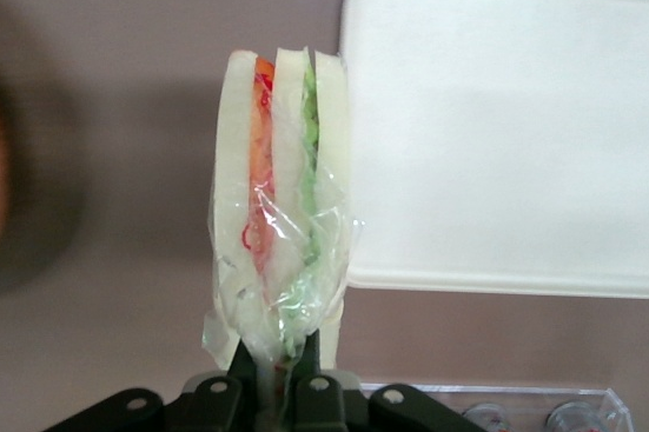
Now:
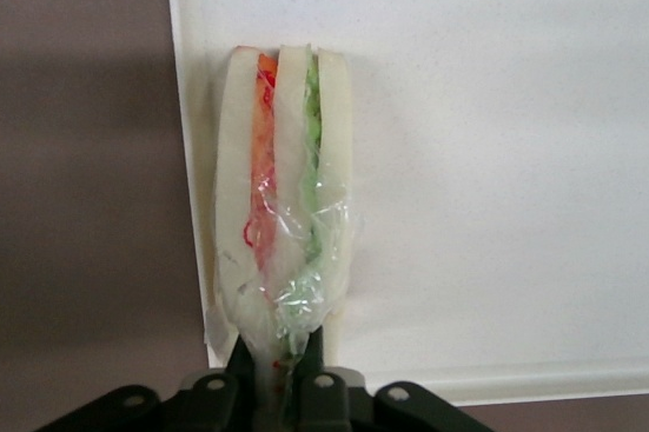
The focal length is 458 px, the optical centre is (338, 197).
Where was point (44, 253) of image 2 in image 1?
hidden
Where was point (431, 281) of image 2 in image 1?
[465, 209]
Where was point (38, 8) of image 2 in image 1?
[269, 33]
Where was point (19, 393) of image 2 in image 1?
[207, 260]
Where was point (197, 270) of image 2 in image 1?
hidden
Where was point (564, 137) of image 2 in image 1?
[551, 124]
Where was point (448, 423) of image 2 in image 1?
on the gripper
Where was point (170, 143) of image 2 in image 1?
hidden
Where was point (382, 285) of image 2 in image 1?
[435, 208]
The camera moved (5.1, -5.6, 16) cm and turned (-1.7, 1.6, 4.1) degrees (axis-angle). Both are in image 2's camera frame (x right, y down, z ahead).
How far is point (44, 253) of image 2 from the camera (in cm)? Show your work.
Same point in image 1: hidden, so can't triangulate
Depth by eye ≈ 22.4 cm
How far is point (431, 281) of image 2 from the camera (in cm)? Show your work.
Same point in image 1: (465, 209)
Lens distortion: small
Without the rotation = (465, 209) rotated by (1.7, -1.6, -4.1) degrees = (451, 187)
Disparity in y = 187 - 281 = -94 px
Pixels from centre = 187 - 197 = -10 px
Depth = (focal length × move down - pixels from centre × move ahead) / disparity = (458 × (-5.6) - (-10) × 16) / (-94) = (-2564.8 - (-160)) / (-94) = -2404.8 / (-94) = 25.6 cm
